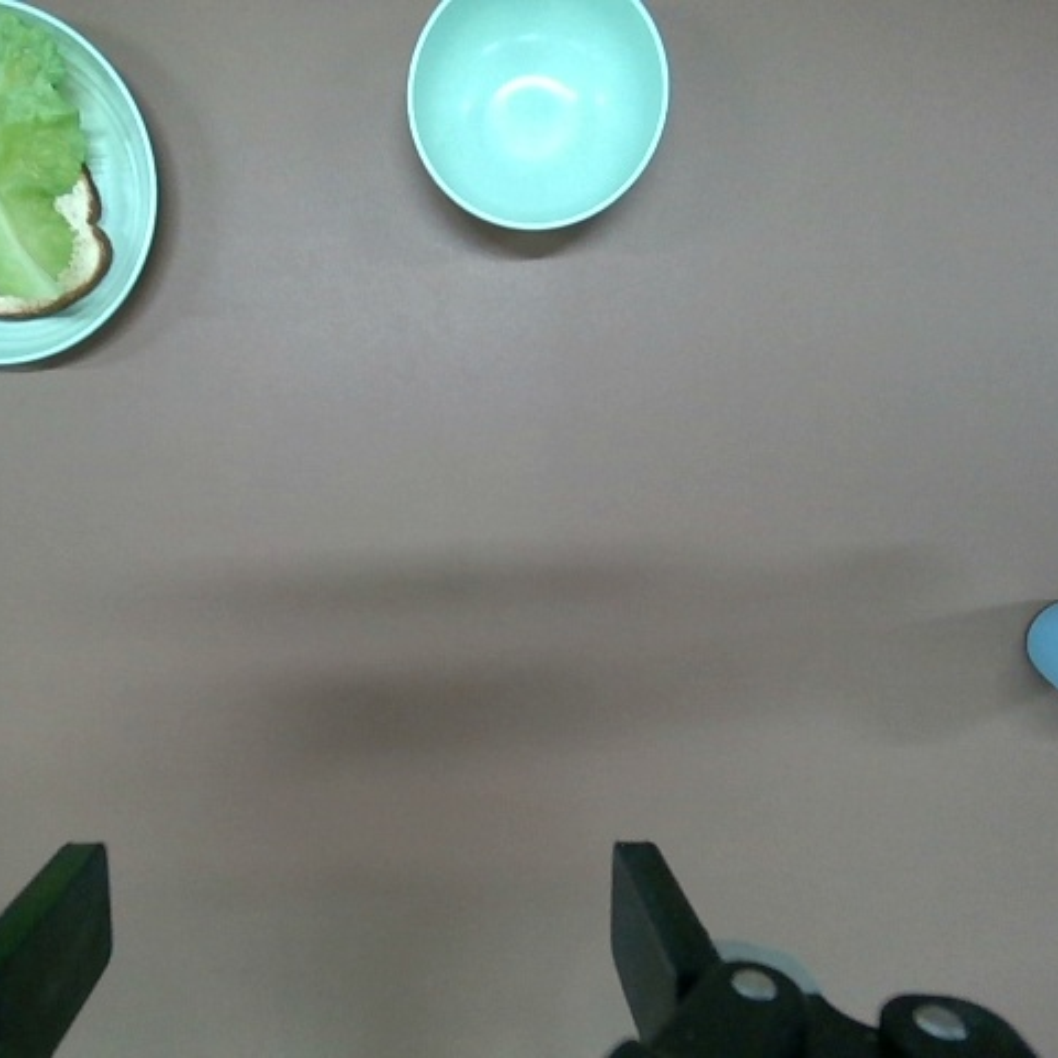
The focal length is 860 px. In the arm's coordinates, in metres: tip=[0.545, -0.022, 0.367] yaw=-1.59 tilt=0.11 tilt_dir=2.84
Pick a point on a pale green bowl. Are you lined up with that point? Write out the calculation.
Pale green bowl: pixel (538, 98)
Going straight down, the gripper lands at: (419, 520)
Error right in the picture: about 0.071 m
Error up in the picture: about 0.241 m
Picture right, in the arm's axes = (cos(yaw), sin(yaw)) = (cos(-1.59), sin(-1.59)) = (-0.019, -1.000)
Picture up, in the arm's axes = (-sin(yaw), cos(yaw)) = (1.000, -0.019)
Move = error right * picture right + error up * picture up = 0.071 * (-0.019, -1.000) + 0.241 * (1.000, -0.019) = (0.240, -0.076) m
Target = tip + move = (0.545, -0.022) + (0.240, -0.076) = (0.785, -0.098) m
Distance to move = sqrt(0.240^2 + (-0.076)^2) = 0.252 m
Lined up (within 0.02 m)? 0.252 >= 0.02, so no
